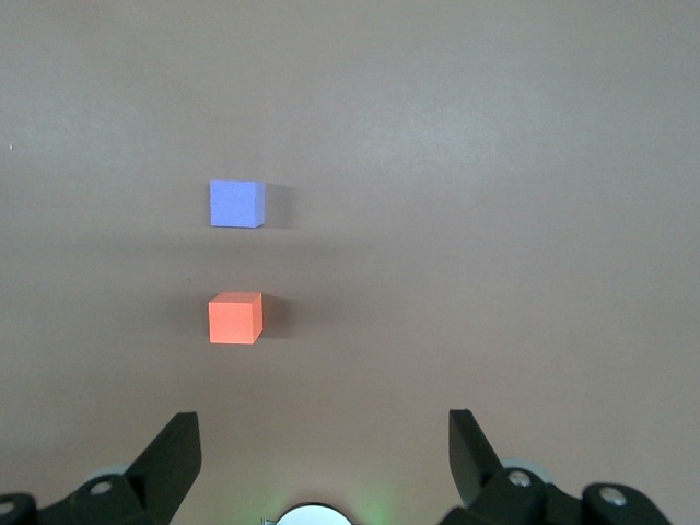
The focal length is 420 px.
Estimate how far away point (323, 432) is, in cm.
69.6
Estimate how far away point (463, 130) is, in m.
0.594
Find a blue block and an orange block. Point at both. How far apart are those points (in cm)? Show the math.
Blue block: at (236, 201), depth: about 55.9 cm
Orange block: at (234, 311), depth: about 59.4 cm
Gap across the image: about 14.9 cm
Depth gap = 59.4 - 55.9 = 3.5 cm
Total distance = sqrt(gap across the image^2 + depth gap^2) = sqrt(14.9^2 + 3.5^2) = 15.3 cm
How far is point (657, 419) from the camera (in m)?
0.672
